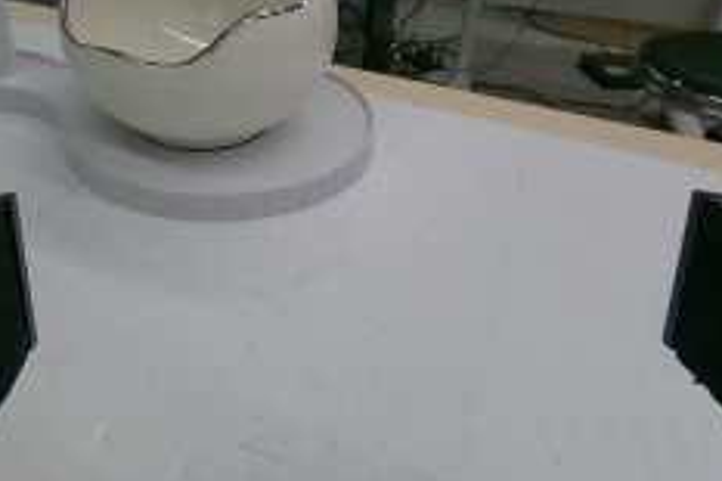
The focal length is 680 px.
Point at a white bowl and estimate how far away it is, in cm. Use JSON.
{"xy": [199, 17], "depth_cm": 37.3}
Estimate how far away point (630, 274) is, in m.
0.286
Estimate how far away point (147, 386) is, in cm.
22.8
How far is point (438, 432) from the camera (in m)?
0.216
